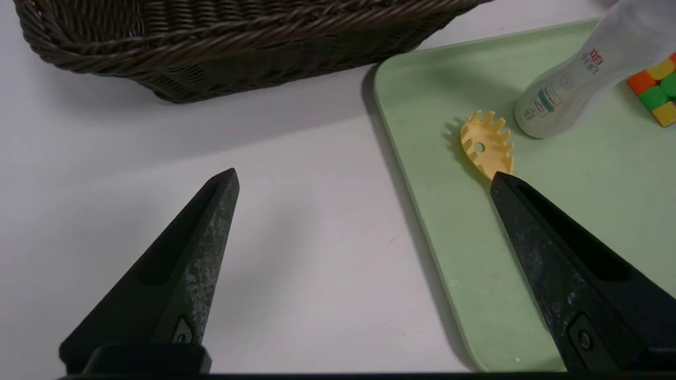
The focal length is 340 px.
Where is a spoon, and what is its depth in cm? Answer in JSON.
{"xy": [486, 146], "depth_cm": 28.0}
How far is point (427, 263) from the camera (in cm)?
25.3
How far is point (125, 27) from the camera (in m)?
0.256
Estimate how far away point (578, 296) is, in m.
0.078
